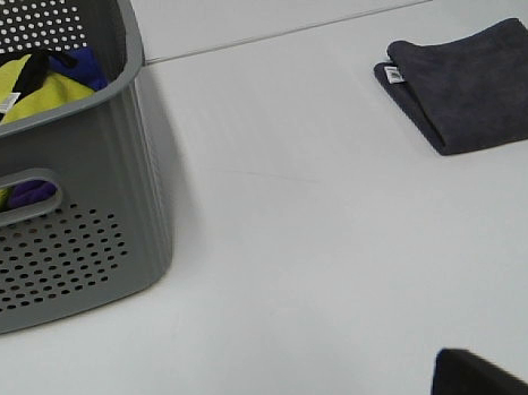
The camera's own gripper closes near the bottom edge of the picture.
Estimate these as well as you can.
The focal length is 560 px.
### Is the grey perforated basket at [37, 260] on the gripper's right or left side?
Left

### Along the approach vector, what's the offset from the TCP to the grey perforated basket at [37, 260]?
24.8cm

